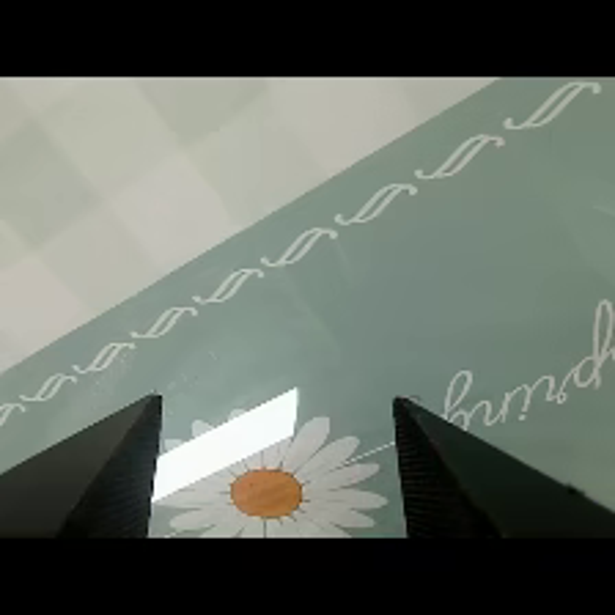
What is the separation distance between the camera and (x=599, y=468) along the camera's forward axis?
1.086ft

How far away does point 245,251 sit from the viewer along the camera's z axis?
27.2cm

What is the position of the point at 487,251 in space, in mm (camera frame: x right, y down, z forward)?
(81, -27, 268)

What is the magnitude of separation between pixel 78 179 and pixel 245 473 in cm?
17.1

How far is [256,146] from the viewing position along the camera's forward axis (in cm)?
24.8

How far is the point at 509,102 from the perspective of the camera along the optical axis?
0.235 metres

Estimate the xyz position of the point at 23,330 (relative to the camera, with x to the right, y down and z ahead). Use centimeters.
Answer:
(-11.9, 0.6, 29.9)

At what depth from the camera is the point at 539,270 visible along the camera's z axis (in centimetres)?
27.2

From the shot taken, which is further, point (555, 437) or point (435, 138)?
point (555, 437)

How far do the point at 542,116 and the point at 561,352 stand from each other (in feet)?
0.358

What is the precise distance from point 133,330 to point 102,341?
0.053 feet

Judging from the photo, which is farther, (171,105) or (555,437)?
(555,437)

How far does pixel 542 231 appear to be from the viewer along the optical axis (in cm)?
26.2

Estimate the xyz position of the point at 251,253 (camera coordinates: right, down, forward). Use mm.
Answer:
(-15, -27, 273)

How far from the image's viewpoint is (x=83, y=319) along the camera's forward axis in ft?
0.966

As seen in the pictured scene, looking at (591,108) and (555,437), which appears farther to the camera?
(555,437)

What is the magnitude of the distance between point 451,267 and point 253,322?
0.088m

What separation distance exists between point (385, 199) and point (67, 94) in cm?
12.5

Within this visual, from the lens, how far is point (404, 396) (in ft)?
1.017

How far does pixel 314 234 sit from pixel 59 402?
153 mm

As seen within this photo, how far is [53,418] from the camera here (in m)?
0.328
